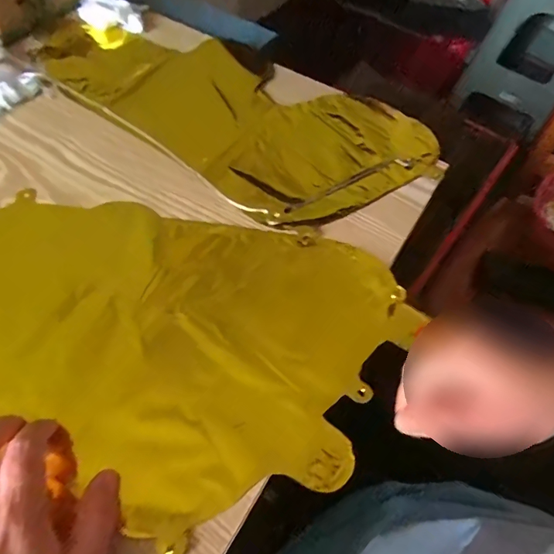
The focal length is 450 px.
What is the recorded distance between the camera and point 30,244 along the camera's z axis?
0.379 meters

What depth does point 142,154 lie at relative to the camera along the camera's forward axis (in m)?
0.442

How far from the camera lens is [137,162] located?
43.7 centimetres

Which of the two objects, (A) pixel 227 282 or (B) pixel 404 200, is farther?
(B) pixel 404 200

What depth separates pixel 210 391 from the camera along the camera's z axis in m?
0.318

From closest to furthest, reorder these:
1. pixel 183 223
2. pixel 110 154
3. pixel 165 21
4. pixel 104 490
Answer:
1. pixel 104 490
2. pixel 183 223
3. pixel 110 154
4. pixel 165 21

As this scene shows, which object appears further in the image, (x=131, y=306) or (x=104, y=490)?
(x=131, y=306)

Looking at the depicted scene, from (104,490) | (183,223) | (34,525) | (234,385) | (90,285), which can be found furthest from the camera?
(183,223)

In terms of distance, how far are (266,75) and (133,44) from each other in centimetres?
17.1

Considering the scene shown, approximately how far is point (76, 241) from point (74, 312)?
6.9cm

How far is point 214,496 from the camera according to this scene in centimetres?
28.2

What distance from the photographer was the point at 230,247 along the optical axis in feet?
1.261

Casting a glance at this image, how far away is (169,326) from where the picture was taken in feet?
1.128

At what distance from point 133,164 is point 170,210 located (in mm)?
70

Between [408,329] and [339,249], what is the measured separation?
0.291 feet

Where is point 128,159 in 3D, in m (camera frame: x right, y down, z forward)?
(-0.144, -0.115, 0.439)

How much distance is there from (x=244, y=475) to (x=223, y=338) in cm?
9.7

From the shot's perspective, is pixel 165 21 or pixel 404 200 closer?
pixel 404 200

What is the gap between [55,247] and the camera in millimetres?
379

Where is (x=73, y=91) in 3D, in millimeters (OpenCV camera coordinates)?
(-220, -200, 487)

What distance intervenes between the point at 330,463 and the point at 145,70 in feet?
1.462

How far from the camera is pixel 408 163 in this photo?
0.454 meters

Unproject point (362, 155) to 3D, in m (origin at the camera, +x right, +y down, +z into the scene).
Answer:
(0.086, -0.123, 0.455)
